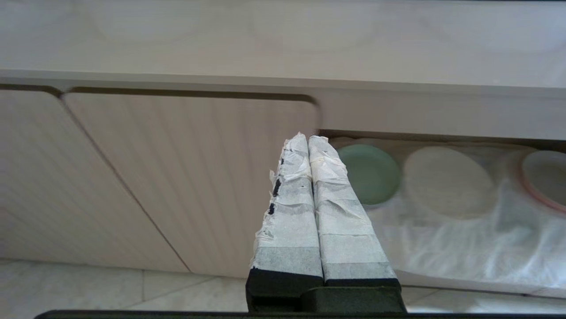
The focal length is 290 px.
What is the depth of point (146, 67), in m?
0.405
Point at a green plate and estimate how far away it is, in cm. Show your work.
Location: (374, 174)
Edge pixels: (361, 144), (385, 201)
Apparent span = sqrt((385 - 361)^2 + (201 - 144)^2) = 62 px
Real span: about 18.5 cm
Depth = focal length * real span / apparent span = 290 * 18.5 / 62 = 86.5 cm
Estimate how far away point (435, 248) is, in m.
0.766
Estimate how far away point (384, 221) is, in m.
0.744
